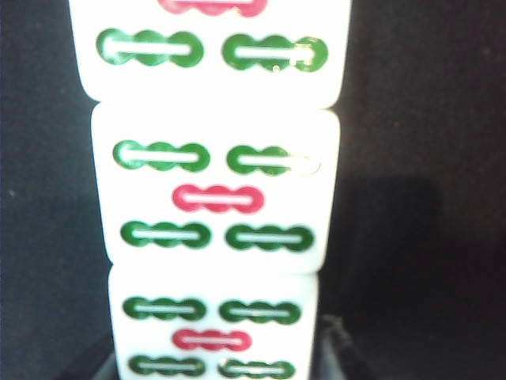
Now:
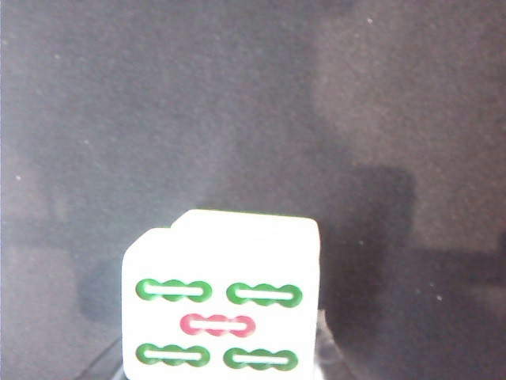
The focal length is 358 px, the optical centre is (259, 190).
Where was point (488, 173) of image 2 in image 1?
out of view
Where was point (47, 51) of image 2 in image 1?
out of view
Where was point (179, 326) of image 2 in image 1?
moved
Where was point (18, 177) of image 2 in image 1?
out of view
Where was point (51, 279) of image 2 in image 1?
out of view
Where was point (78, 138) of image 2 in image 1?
out of view
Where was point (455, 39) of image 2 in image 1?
out of view
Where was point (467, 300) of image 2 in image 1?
out of view
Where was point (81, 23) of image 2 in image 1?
out of view
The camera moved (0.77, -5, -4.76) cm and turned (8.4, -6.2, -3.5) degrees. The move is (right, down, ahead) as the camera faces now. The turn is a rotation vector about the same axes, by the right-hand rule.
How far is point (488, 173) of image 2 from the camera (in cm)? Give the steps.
Match in image 1: out of view, so can't triangulate
Estimated depth ~ 11.3 cm
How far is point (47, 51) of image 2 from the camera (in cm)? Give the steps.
Match in image 1: out of view, so can't triangulate
Estimated depth ~ 12.3 cm
